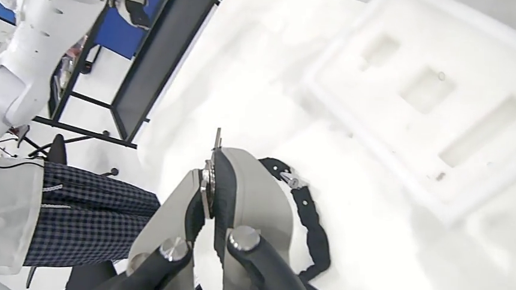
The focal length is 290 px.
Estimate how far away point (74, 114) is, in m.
3.418
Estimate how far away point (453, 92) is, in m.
0.339
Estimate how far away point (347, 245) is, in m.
0.422
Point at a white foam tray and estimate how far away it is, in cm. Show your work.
Pixel: (459, 102)
Endpoints: (379, 158), (512, 29)
Size in the image = √((512 - 379)² + (158 - 29)²) = 185 px
Physical size ≈ 21.6 cm
Distance = focal length · physical size / size in the image = 290 · 21.6 / 185 = 33.9 cm
